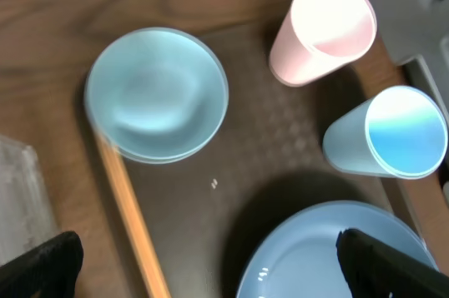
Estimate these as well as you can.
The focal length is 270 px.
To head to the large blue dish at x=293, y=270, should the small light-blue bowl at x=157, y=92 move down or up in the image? Down
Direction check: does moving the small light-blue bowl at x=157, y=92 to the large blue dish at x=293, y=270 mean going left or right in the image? Right
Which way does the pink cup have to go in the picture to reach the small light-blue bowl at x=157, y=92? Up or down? Down
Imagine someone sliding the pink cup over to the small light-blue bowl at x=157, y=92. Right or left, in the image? Left
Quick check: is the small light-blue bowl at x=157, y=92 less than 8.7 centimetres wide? No
